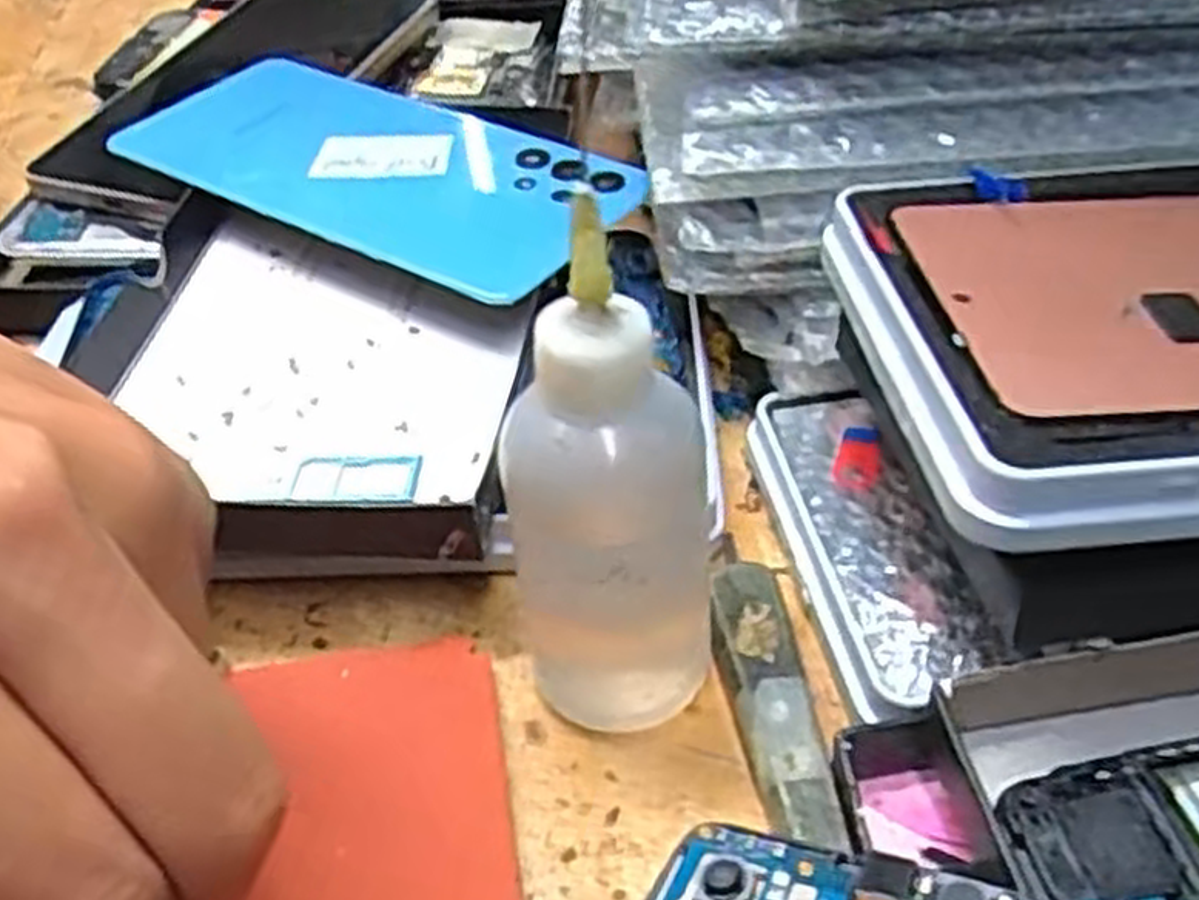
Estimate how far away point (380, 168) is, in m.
0.329
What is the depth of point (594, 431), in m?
0.189
